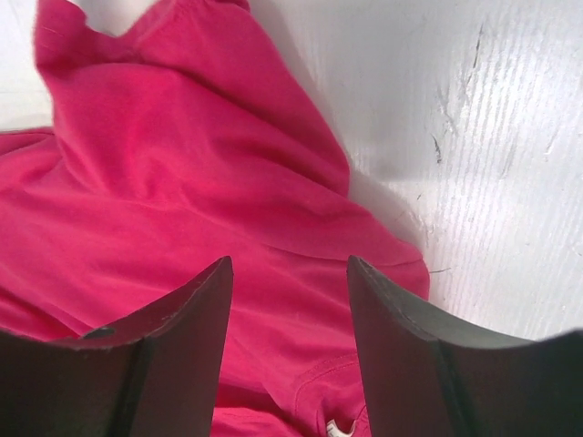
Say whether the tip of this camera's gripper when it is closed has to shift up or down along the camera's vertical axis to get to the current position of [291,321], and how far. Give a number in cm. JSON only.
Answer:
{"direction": "down", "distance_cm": 3.9}

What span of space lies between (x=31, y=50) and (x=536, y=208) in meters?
0.270

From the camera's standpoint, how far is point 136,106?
167 millimetres

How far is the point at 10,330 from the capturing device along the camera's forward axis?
33.5 cm

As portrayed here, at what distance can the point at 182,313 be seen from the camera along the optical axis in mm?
88

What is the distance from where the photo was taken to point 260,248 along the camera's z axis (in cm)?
18.7

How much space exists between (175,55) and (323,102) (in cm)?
7.0

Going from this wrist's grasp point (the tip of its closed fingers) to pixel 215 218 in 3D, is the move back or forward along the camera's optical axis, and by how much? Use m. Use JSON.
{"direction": "forward", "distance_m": 0.043}

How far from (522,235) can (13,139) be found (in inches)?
11.74

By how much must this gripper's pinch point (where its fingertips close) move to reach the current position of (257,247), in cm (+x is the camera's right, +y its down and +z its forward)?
(-1.7, -0.5, 3.8)

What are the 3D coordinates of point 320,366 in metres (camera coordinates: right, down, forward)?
(0.019, 0.097, 0.240)

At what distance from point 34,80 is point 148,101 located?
0.091 metres

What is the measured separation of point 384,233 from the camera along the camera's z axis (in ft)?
0.555

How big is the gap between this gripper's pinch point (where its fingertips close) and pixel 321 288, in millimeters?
37

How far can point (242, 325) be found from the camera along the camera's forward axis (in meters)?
0.246

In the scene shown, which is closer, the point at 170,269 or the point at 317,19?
the point at 317,19

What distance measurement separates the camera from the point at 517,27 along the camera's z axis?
0.130m

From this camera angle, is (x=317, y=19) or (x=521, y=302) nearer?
(x=317, y=19)

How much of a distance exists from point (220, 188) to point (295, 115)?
5.6 centimetres

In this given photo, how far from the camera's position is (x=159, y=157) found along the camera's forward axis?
185 mm

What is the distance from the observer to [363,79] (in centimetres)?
15.4

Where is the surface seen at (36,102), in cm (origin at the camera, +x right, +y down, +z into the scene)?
(-15.2, -7.2, 20.9)

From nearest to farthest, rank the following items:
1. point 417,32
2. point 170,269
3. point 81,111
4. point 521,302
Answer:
point 417,32 < point 81,111 < point 521,302 < point 170,269

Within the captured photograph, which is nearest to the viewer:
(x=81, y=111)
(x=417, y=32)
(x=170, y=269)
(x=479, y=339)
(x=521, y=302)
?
(x=479, y=339)

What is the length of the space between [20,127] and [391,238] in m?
0.236

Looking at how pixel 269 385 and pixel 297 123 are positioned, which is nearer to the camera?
pixel 297 123

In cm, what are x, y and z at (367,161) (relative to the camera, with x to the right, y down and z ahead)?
(3.6, -3.0, 17.2)
